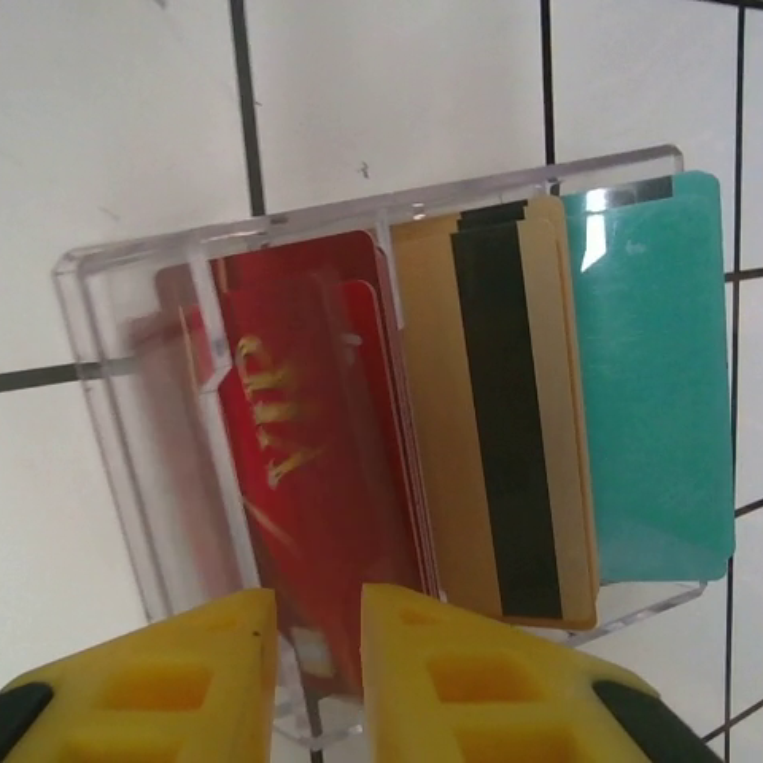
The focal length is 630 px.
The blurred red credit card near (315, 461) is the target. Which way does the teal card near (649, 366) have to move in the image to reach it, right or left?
left

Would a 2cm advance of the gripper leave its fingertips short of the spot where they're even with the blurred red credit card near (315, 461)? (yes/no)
yes

